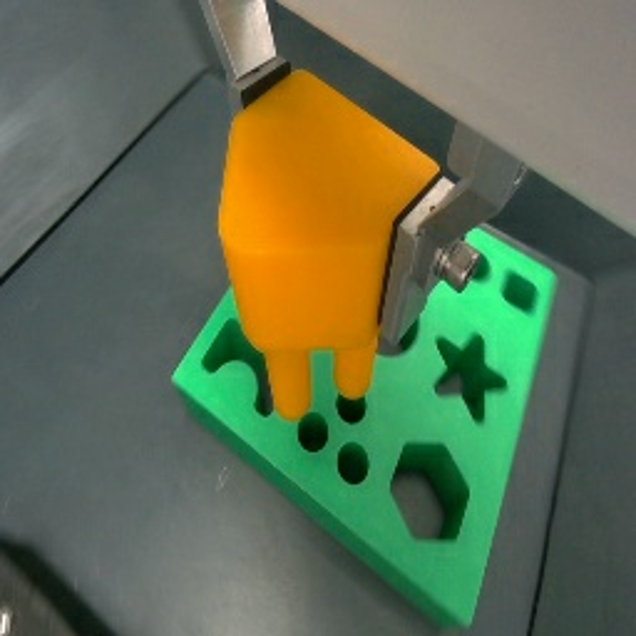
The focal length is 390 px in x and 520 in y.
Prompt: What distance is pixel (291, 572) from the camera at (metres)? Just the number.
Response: 0.279

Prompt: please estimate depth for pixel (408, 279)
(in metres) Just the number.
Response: 0.112

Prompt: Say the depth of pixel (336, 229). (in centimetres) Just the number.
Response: 10.9

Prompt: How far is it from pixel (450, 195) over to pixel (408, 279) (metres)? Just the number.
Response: 0.021

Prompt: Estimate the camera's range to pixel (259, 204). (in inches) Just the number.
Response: 4.5

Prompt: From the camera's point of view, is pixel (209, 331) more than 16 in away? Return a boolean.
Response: false

